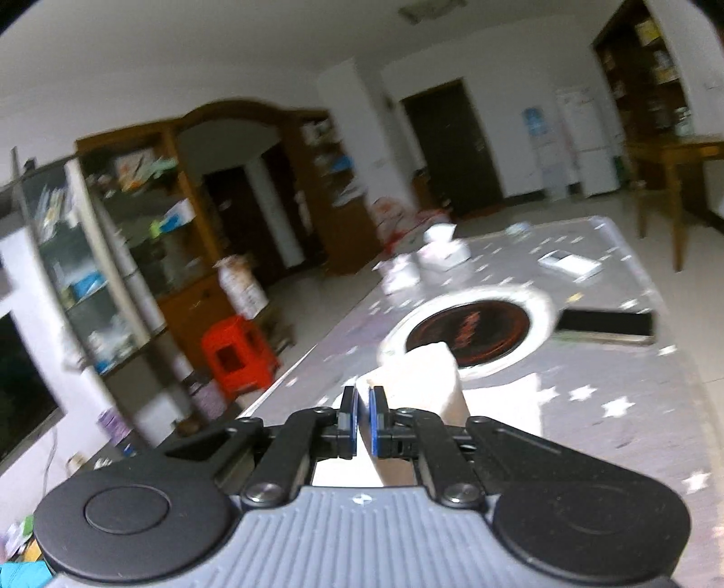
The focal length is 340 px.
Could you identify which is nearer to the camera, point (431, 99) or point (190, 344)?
point (190, 344)

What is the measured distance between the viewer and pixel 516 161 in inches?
157.03

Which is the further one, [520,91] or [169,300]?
[520,91]

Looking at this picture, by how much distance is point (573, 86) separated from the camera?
9.960ft

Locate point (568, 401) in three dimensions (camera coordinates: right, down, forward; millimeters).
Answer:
(235, 101, 320)

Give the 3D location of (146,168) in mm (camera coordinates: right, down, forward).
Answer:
(-1644, -1107, 2018)

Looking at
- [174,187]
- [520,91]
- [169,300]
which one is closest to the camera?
[169,300]

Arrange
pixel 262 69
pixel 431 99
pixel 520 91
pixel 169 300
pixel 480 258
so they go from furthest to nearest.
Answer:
pixel 431 99 → pixel 520 91 → pixel 262 69 → pixel 169 300 → pixel 480 258

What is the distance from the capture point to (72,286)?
1.247 m

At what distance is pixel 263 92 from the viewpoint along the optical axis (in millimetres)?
2982

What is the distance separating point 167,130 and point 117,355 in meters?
1.802

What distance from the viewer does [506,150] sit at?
398.3cm

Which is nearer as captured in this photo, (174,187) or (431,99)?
(174,187)

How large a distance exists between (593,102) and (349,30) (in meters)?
3.070

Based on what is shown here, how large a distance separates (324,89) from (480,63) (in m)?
2.209

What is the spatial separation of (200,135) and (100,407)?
9.167 feet

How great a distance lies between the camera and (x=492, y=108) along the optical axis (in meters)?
3.770

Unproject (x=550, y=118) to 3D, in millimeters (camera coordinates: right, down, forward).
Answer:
(2553, -2620, 3444)

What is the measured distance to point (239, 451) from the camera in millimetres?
70

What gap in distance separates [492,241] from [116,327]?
5.825 ft

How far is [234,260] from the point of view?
230.4 cm

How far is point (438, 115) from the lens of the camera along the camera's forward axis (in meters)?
4.170

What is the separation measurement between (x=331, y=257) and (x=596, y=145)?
375.7cm
